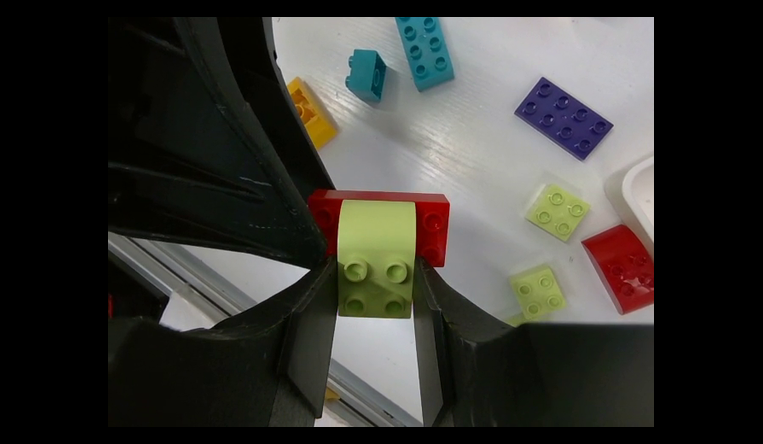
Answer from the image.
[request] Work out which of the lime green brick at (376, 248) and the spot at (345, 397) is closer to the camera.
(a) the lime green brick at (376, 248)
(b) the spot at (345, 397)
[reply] a
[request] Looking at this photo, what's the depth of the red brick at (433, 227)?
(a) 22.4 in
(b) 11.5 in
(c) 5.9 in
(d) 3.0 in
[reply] c
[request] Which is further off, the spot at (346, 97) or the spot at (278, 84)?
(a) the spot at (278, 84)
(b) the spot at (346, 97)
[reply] b
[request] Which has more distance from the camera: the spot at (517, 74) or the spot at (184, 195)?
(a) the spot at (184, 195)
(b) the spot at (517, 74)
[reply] b
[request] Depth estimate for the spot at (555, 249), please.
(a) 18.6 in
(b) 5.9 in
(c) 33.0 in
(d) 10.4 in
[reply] d
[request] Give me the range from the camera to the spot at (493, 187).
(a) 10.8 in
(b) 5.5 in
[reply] a
